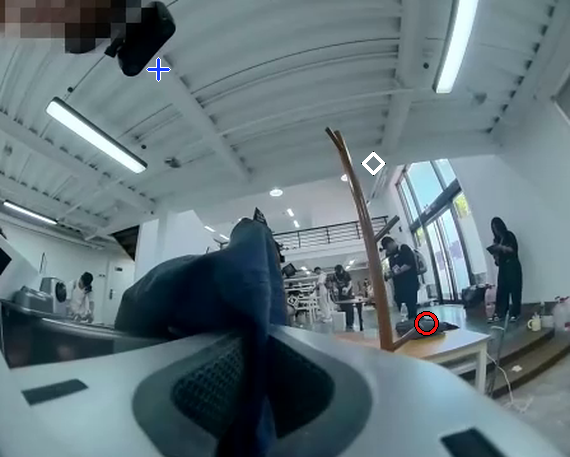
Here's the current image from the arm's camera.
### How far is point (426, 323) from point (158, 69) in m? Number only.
2.85

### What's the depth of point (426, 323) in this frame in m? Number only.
1.24

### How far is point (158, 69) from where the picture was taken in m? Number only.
1.06

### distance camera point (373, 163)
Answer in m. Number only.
2.37

